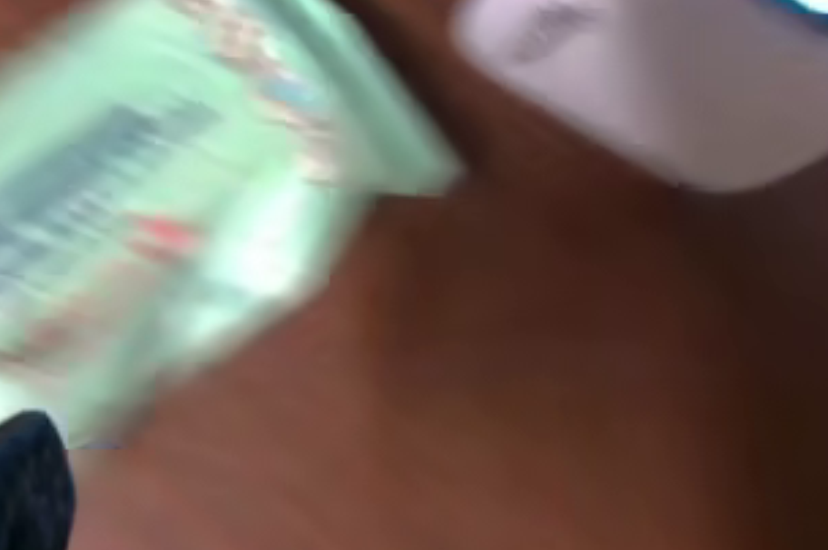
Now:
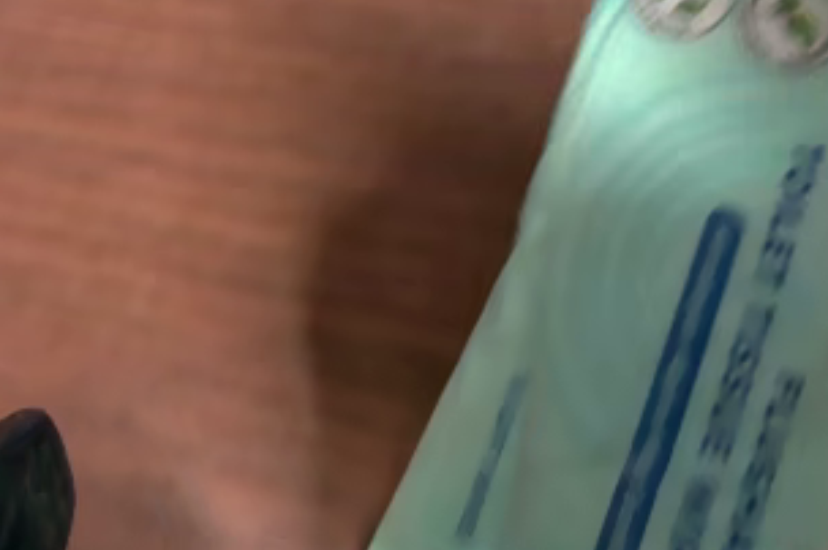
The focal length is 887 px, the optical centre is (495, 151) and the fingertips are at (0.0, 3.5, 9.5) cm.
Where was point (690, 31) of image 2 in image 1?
[193, 14]
